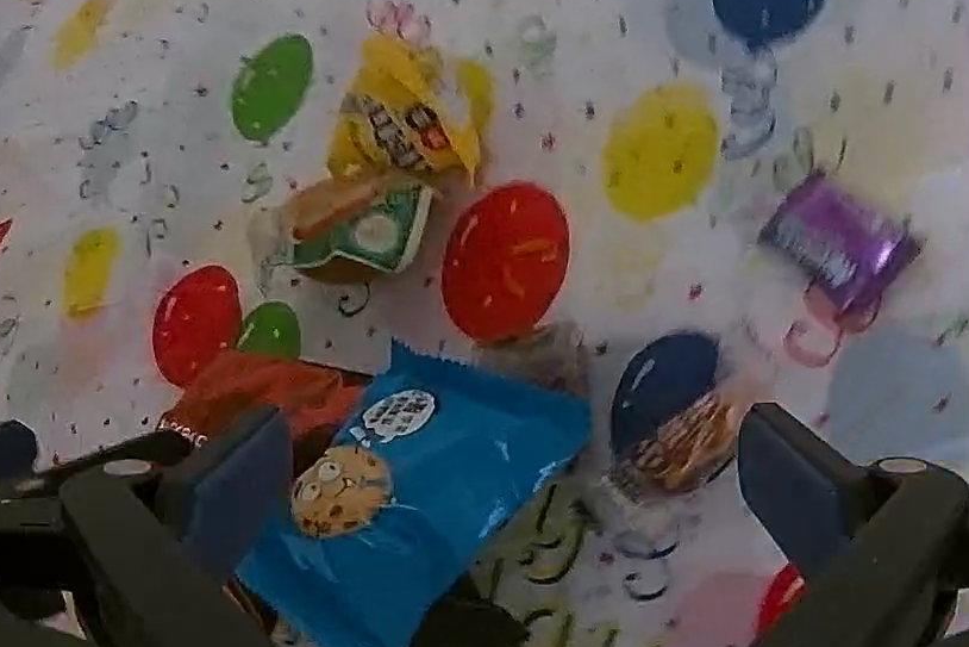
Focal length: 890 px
the blue cookie packet located at (407, 485) how wide
No need to be exact. Answer in a sentence. To grasp the blue cookie packet located at (407, 485), the gripper must open about 0.04 m.
Depth estimate for the blue cookie packet located at (407, 485), please. No need to be exact. Answer in a sentence. The z-distance from the camera to the blue cookie packet located at (407, 485) is 0.19 m.
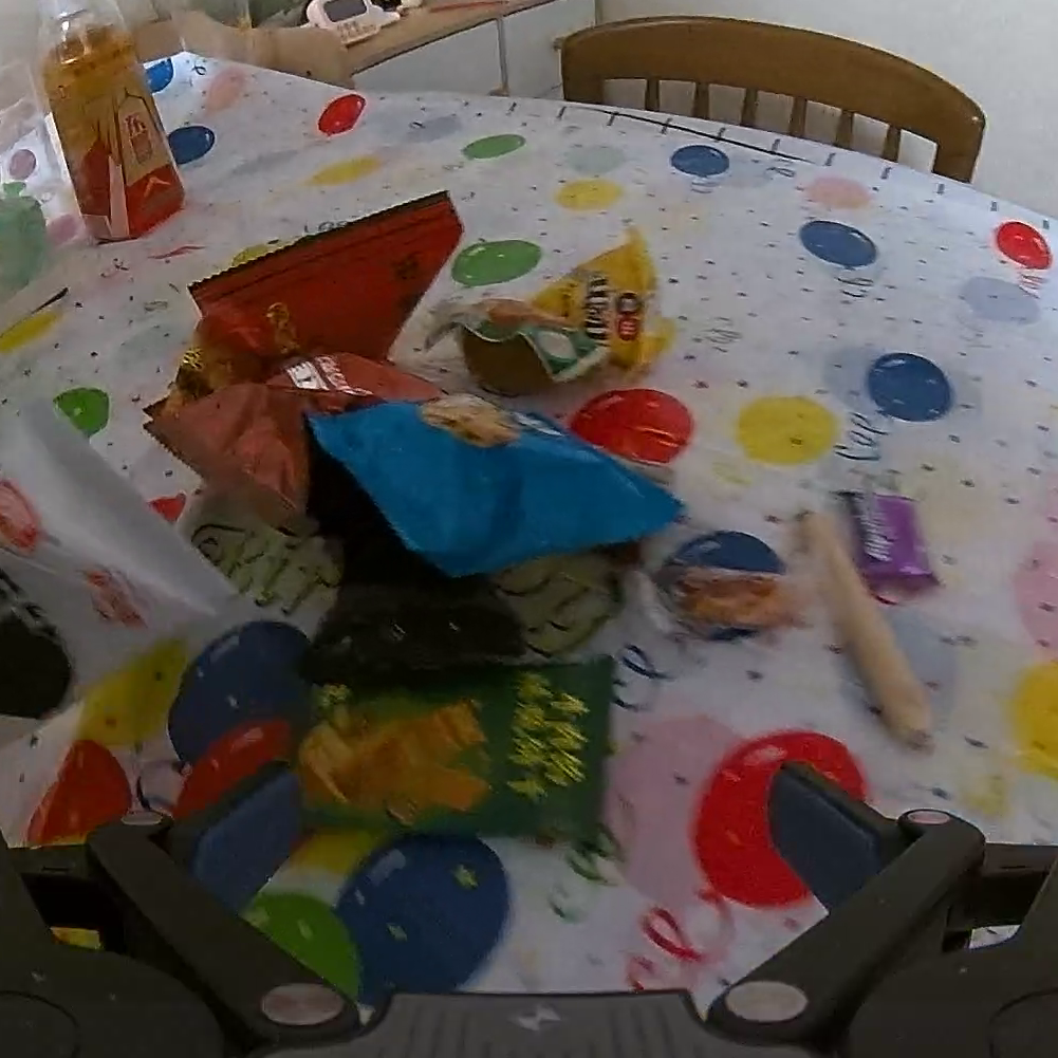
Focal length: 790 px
Depth estimate for the round cookie pack located at (723, 586), please. No need to be exact. Answer in a sentence. The z-distance from the camera to the round cookie pack located at (723, 586) is 0.21 m.
